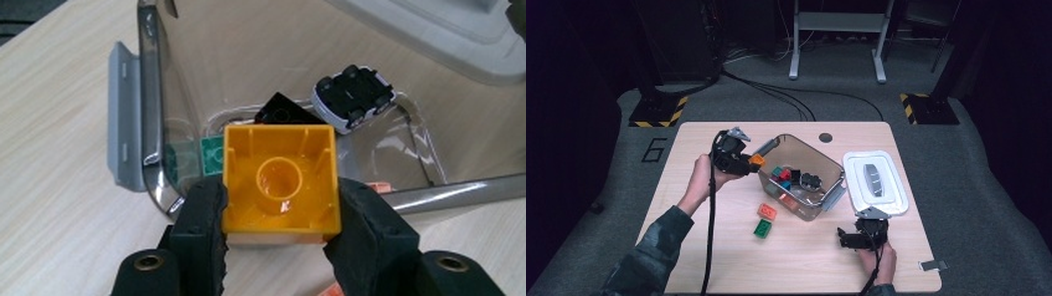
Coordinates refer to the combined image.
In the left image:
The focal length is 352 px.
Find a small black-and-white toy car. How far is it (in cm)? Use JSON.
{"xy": [352, 96], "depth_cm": 26.7}
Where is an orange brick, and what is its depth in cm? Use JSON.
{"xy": [278, 183], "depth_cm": 12.1}
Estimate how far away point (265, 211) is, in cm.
11.4
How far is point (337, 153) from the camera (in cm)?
29.7
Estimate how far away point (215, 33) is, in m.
0.347
